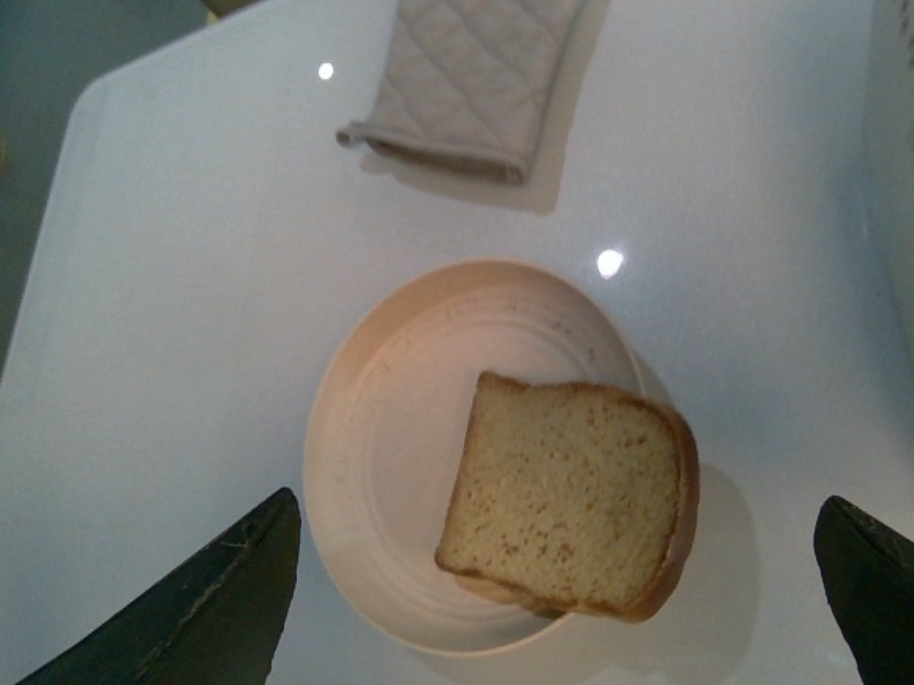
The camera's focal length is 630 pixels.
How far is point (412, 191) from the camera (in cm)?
47.0
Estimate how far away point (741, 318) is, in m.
0.342
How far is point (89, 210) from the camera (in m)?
0.668
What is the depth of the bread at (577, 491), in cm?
30.0
